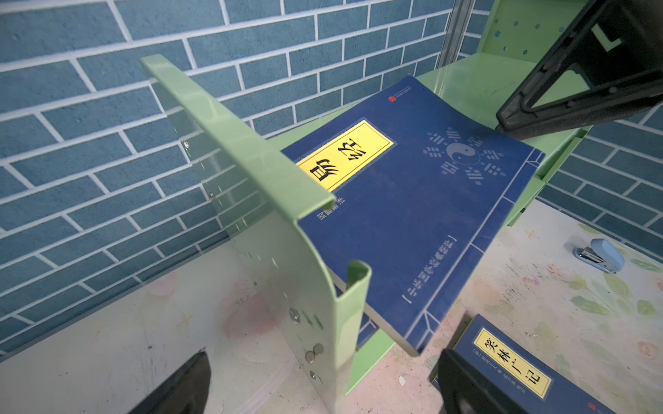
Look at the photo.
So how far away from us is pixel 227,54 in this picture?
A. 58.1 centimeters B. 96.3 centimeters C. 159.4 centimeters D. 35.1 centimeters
D
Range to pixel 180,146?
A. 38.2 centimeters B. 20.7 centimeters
A
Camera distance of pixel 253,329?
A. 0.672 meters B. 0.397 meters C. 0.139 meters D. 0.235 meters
B
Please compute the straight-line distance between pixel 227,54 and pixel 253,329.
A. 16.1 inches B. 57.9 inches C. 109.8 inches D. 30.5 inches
A
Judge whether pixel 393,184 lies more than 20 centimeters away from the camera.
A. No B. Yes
A
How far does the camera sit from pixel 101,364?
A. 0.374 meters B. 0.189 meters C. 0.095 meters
A
